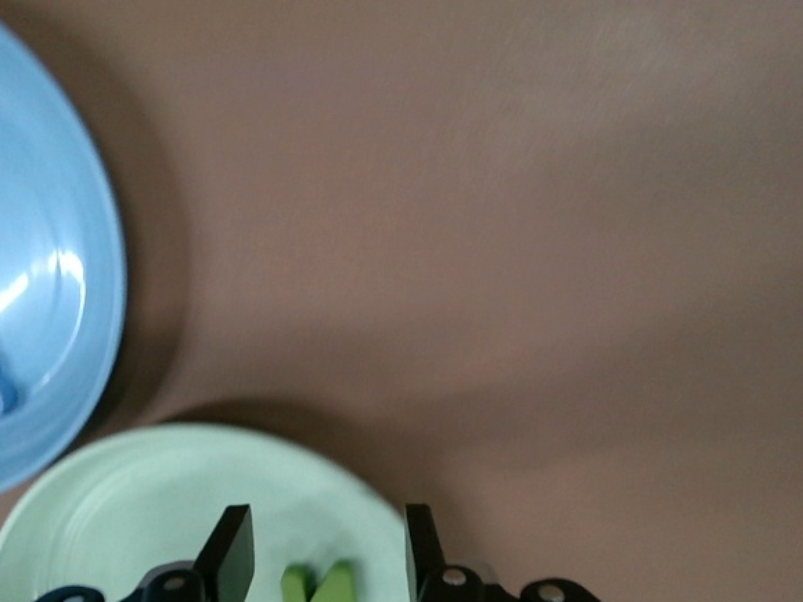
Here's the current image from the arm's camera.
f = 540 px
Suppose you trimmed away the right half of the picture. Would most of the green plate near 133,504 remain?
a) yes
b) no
a)
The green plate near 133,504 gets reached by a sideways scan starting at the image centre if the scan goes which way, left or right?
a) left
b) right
a)
